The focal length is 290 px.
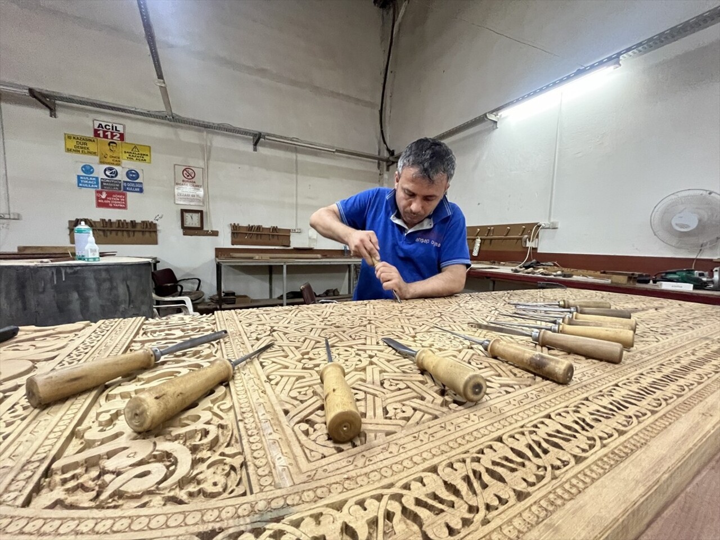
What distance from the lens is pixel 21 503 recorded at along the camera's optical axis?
27cm

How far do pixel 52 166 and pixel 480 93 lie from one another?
5832mm

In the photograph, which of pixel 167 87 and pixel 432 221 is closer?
pixel 432 221

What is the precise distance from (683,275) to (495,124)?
2.83 m

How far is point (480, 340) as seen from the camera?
0.76 m

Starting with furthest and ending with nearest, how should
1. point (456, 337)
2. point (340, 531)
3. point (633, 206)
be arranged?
point (633, 206)
point (456, 337)
point (340, 531)

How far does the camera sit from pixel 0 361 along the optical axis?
560mm

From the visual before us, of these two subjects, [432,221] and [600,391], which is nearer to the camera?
[600,391]

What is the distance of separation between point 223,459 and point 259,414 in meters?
0.09

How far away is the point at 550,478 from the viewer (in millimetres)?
328

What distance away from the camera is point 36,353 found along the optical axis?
1.98ft

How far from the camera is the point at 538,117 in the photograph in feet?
11.3

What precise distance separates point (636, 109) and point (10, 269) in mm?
4847

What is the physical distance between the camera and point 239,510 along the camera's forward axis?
0.27 m

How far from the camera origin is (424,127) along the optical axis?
515cm

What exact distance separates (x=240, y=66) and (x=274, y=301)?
3.87 metres

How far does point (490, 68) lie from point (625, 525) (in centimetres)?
500

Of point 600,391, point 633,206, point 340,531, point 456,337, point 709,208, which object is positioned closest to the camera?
point 340,531

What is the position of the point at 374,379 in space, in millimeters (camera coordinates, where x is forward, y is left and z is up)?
(552, -29, -210)

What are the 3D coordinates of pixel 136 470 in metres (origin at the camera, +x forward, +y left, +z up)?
(0.32, 0.25, -0.22)

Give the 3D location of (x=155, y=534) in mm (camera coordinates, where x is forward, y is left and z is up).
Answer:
(245, 175, -226)

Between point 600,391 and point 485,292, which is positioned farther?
point 485,292

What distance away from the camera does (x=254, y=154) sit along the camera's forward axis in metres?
4.84
